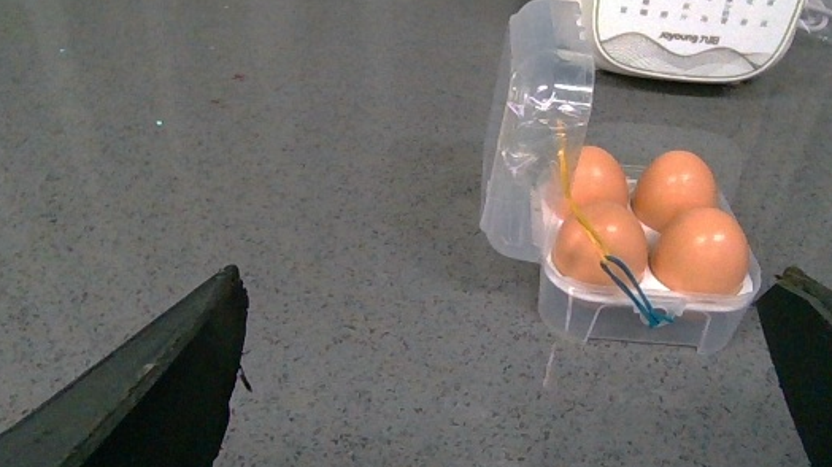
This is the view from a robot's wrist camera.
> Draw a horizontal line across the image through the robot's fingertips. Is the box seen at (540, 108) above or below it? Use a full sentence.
In the image, the box seen at (540, 108) is above the robot's fingertips.
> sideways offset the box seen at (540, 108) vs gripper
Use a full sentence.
The lateral move that lines the hand up with the box seen at (540, 108) is 2.6 centimeters to the right.
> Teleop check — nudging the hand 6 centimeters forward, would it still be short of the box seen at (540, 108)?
yes
